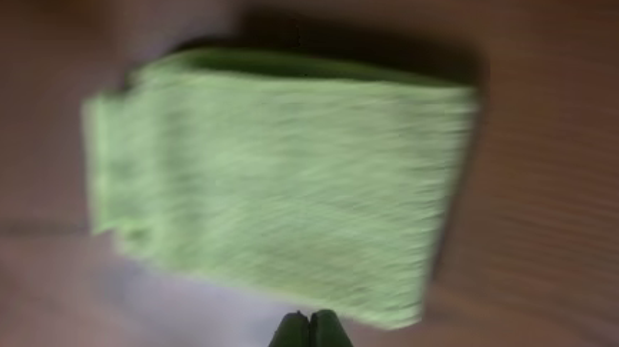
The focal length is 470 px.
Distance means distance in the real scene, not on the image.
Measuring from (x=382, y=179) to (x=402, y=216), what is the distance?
1.9 cm

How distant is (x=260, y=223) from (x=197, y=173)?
0.038m

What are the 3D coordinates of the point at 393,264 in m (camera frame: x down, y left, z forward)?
(0.041, -0.038, 0.208)

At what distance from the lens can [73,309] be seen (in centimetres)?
29.1

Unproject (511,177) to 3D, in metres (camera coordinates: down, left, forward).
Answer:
(0.002, -0.096, 0.221)

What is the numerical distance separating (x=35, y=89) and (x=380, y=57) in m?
0.183

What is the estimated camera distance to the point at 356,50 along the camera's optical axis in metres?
0.213

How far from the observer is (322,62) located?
20.8cm

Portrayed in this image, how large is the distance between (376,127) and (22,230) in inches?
8.89

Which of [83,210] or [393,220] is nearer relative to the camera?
[393,220]

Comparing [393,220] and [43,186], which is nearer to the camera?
[393,220]

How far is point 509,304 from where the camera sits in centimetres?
24.2

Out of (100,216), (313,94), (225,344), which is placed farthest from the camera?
(225,344)

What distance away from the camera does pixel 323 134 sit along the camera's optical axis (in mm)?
195

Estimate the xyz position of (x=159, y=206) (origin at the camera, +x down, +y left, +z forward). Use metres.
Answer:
(0.016, 0.074, 0.227)

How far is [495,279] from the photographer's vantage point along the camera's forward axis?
23.9cm

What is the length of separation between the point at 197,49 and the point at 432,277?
16.6cm

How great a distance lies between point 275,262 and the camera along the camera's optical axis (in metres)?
0.223

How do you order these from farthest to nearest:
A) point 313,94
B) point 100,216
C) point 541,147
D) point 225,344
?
point 225,344 → point 100,216 → point 541,147 → point 313,94

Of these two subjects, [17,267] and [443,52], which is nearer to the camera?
[443,52]

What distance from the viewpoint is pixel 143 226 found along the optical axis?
0.238 metres

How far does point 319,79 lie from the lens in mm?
190

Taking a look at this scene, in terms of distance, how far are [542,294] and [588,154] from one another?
7.6 centimetres
